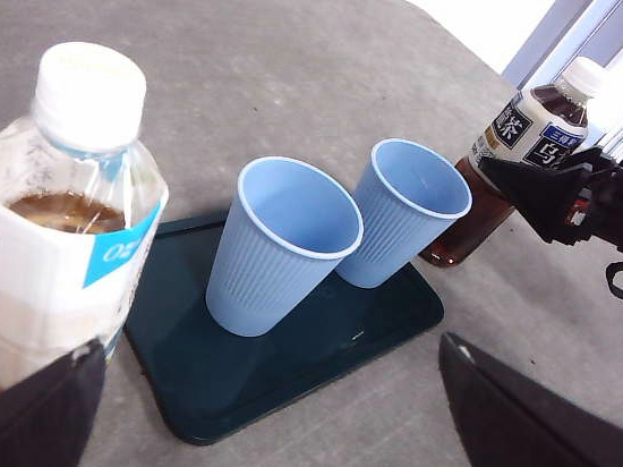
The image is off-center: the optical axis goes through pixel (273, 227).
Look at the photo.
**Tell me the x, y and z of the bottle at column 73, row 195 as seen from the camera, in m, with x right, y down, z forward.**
(-0.063, -0.010, 0.162)

